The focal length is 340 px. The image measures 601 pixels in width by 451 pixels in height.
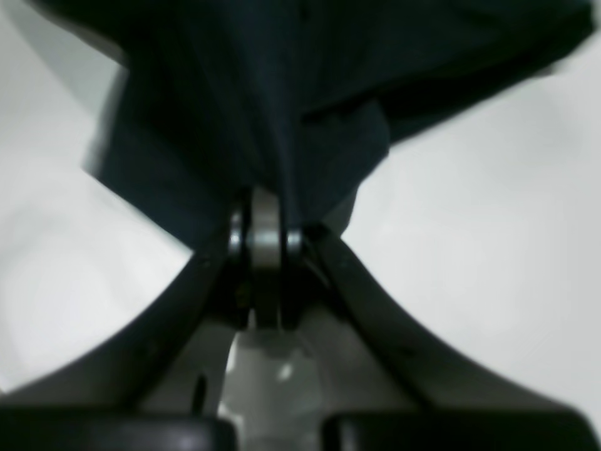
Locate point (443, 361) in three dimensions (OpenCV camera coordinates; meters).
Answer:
(0.022, 0.022, 0.056)

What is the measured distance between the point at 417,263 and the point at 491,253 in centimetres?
5.4

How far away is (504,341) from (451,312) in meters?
0.043

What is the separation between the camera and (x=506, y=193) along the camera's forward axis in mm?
262

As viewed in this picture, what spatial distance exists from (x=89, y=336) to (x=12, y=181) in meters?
0.129

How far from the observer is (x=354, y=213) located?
0.254m

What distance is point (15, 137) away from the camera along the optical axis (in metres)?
0.239

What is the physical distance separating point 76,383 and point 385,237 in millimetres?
228

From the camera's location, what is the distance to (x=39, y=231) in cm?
23.6

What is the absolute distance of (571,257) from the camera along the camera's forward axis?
263mm

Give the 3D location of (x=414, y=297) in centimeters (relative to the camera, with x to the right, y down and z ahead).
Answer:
(8.1, 5.1, 25.3)

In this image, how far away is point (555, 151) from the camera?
0.265m

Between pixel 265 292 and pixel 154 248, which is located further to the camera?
pixel 154 248

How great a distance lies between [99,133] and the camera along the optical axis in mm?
244

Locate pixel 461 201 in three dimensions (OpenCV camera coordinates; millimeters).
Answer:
(116, -17, 260)

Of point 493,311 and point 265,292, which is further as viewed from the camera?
point 493,311

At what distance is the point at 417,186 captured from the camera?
0.846ft

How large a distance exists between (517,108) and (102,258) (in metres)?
0.322

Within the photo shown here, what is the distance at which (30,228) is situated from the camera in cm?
23.6

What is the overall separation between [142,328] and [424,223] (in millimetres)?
230
